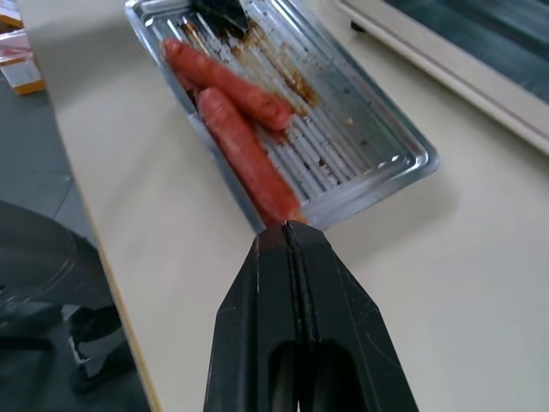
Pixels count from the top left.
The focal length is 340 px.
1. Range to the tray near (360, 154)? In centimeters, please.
Approximately 22.7 centimeters
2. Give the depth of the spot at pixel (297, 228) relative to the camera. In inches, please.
Approximately 3.3 inches
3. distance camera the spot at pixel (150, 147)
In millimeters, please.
Approximately 255 millimeters
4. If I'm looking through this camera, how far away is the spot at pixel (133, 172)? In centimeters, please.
Approximately 24.3 centimeters
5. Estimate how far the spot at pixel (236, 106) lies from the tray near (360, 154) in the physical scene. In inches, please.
Approximately 3.5 inches
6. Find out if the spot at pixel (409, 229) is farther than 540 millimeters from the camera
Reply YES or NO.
NO
